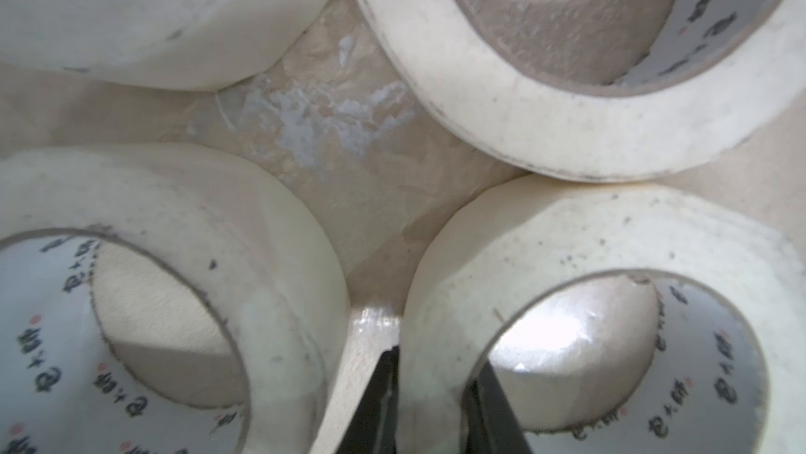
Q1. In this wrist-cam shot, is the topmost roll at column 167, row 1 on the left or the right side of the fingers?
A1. Left.

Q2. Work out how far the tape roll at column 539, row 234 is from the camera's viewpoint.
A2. Around 7.3 centimeters.

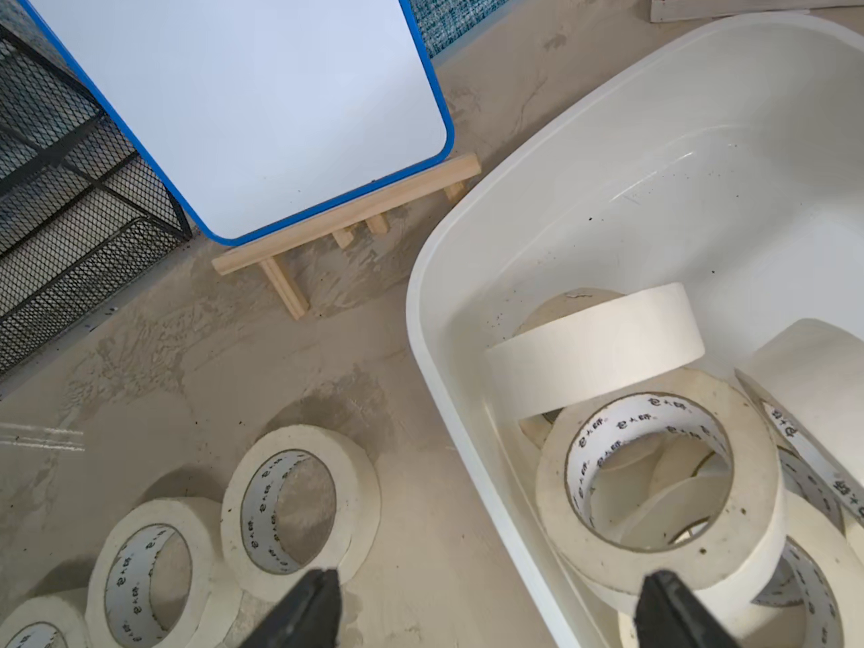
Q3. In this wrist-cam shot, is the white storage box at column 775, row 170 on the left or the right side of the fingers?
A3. Right.

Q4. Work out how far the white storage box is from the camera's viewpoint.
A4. Around 34.0 centimeters.

